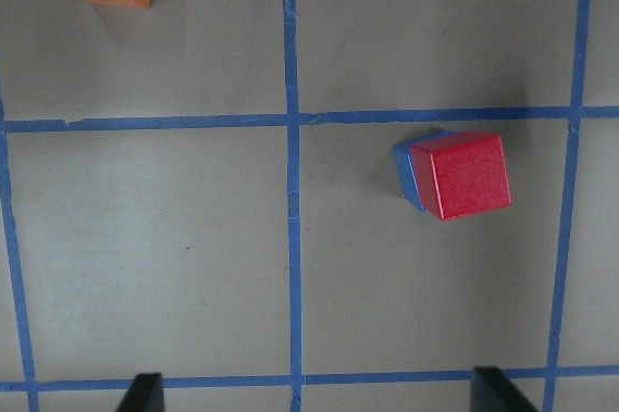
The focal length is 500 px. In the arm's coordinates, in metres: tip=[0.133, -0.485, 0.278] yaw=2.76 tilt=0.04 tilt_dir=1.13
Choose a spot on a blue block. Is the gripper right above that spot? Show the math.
Blue block: at (400, 150)
Going straight down, the gripper lands at: (292, 222)
Gap right in the image ≈ 0.087 m
Gap up in the image ≈ 0.063 m
Image right, in the arm's axes = (cos(yaw), sin(yaw)) = (cos(2.76), sin(2.76)) = (-0.928, 0.372)
Image up, in the arm's axes = (-sin(yaw), cos(yaw)) = (-0.372, -0.928)
Move = gap right × image right + gap up × image up = 0.087 × (-0.928, 0.372) + 0.063 × (-0.372, -0.928) = (-0.104, -0.026) m
Goal = tip + move = (0.133, -0.485) + (-0.104, -0.026) = (0.029, -0.511) m
Distance to move = √((-0.104)² + (-0.026)²) = 0.107 m
Lined up (within 0.02 m)? 0.107 ≥ 0.02, so no
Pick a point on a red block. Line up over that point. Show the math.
Red block: at (459, 166)
Going straight down, the gripper lands at: (292, 222)
Gap right in the image ≈ 0.107 m
Gap up in the image ≈ 0.055 m
Image right, in the arm's axes = (cos(yaw), sin(yaw)) = (cos(2.76), sin(2.76)) = (-0.928, 0.372)
Image up, in the arm's axes = (-sin(yaw), cos(yaw)) = (-0.372, -0.928)
Move = gap right × image right + gap up × image up = 0.107 × (-0.928, 0.372) + 0.055 × (-0.372, -0.928) = (-0.120, -0.011) m
Goal = tip + move = (0.133, -0.485) + (-0.120, -0.011) = (0.013, -0.496) m
Distance to move = √((-0.120)² + (-0.011)²) = 0.121 m
Lined up before moving (within 0.02 m)? 0.121 ≥ 0.02, so no
